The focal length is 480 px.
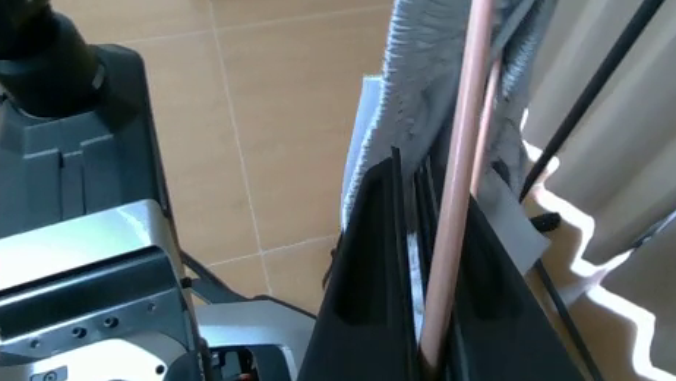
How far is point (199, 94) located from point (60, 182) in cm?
104.6

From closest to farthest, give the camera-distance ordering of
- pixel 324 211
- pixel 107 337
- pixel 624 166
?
pixel 107 337 → pixel 624 166 → pixel 324 211

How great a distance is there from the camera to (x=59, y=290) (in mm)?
398

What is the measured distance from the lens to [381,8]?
1.568 m

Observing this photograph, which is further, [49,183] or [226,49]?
[226,49]

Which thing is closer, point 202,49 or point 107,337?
point 107,337

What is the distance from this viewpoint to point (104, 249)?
410 millimetres

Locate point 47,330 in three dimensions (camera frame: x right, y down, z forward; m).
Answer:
(-0.235, 0.114, 0.402)

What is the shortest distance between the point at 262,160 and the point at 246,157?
0.151 ft

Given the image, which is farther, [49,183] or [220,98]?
[220,98]

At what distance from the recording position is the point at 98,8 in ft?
5.460

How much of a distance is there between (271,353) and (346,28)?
109.2 cm

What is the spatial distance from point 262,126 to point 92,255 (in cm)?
98.9

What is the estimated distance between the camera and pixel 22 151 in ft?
1.524

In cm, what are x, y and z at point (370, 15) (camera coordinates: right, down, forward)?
(11.1, -57.1, 155.3)

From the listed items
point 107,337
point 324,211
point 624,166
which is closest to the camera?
point 107,337

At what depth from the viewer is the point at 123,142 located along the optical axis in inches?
18.65

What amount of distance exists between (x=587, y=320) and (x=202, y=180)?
3.303 feet

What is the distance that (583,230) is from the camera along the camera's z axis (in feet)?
3.536

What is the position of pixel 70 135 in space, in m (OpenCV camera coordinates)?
(-0.254, -0.052, 0.474)

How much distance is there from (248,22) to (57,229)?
130.3cm

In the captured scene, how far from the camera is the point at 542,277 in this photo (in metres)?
1.072

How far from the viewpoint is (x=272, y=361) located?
777mm
